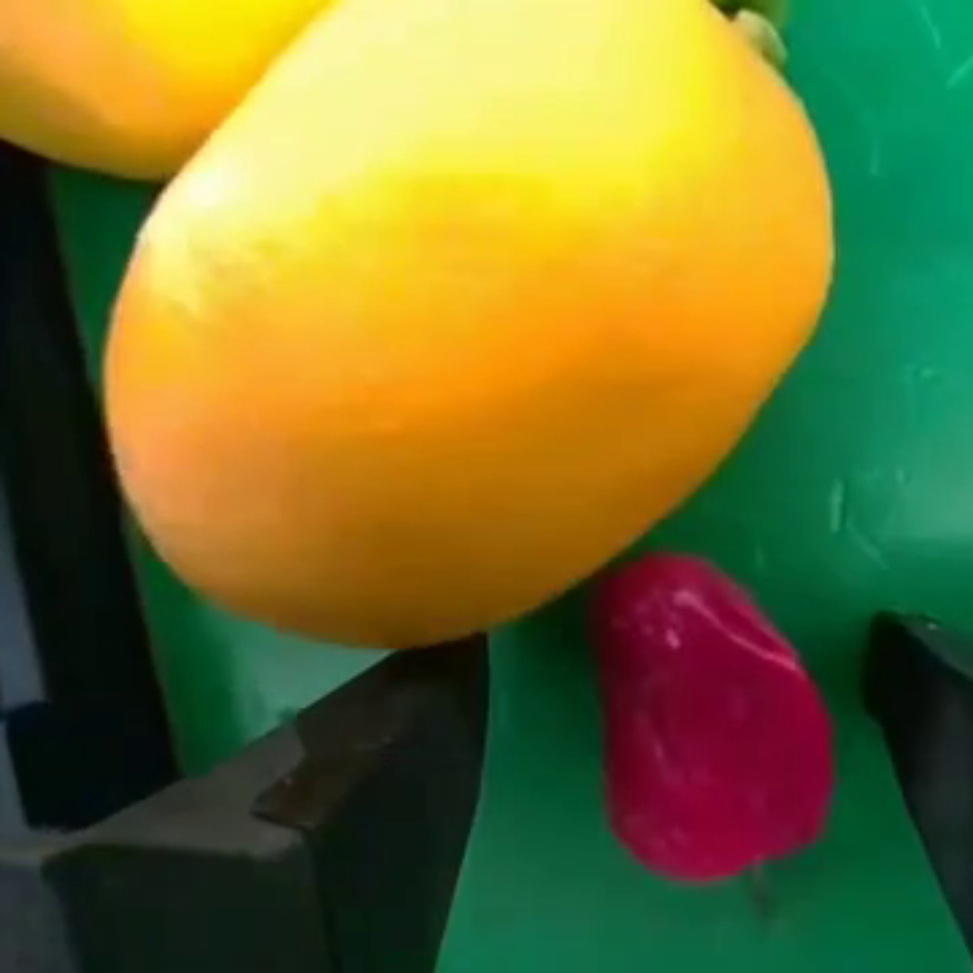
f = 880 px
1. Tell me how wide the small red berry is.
about 0.9 inches
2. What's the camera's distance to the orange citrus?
about 2.4 inches
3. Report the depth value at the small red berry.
about 3.5 inches
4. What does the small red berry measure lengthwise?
about 1.3 inches
